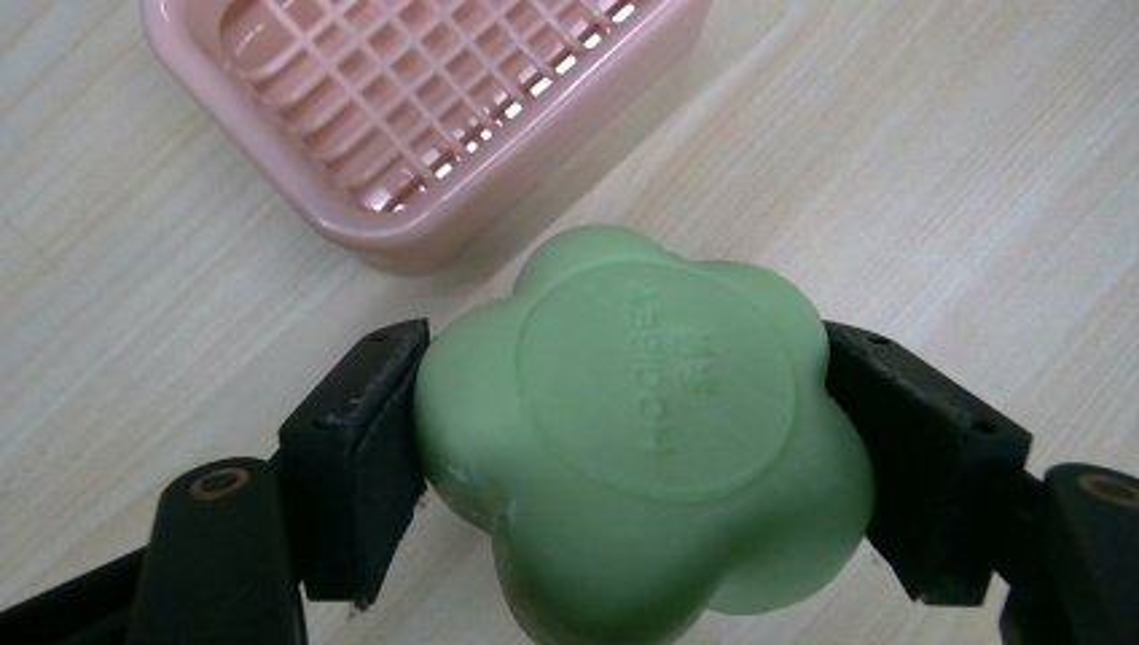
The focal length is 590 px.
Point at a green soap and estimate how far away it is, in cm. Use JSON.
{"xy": [638, 436], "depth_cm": 7.3}
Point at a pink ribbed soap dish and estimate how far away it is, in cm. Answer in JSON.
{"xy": [404, 106], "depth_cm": 14.9}
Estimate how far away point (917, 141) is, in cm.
16.7
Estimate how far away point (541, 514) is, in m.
0.070
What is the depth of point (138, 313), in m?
0.153
